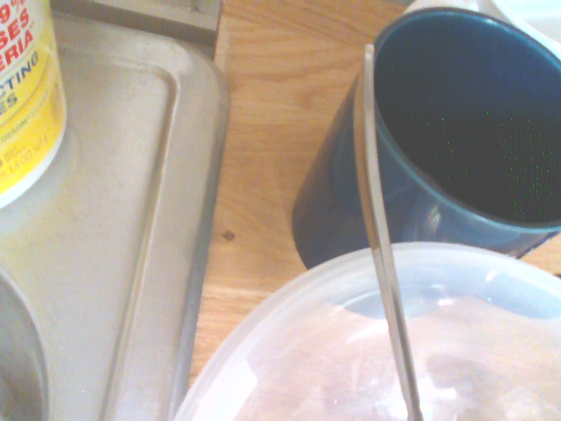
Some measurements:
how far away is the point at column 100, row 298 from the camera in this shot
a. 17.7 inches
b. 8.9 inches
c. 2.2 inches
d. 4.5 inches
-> b. 8.9 inches
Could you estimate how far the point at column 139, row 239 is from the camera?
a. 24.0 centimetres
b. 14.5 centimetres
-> a. 24.0 centimetres
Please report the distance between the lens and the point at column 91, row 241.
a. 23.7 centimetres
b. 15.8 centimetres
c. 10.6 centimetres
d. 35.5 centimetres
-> a. 23.7 centimetres
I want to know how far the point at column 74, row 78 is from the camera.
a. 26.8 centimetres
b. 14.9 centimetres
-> a. 26.8 centimetres
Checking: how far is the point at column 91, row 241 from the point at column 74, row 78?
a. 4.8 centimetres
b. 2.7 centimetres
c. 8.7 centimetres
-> c. 8.7 centimetres
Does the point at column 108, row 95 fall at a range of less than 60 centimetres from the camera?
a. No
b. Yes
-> b. Yes
